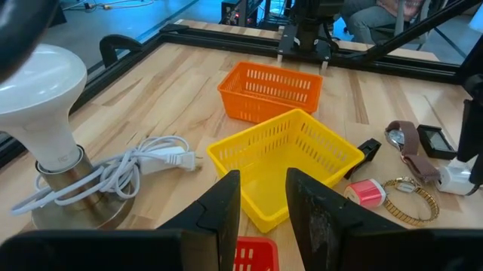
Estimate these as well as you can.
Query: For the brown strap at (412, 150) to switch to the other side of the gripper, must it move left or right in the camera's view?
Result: left
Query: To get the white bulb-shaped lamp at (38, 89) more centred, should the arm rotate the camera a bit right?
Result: no
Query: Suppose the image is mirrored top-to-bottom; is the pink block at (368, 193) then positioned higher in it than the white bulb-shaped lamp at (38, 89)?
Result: yes
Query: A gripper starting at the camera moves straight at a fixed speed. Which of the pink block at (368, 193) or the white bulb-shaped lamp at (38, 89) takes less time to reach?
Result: the white bulb-shaped lamp
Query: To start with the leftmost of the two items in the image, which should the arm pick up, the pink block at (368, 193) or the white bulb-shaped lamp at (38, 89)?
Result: the white bulb-shaped lamp
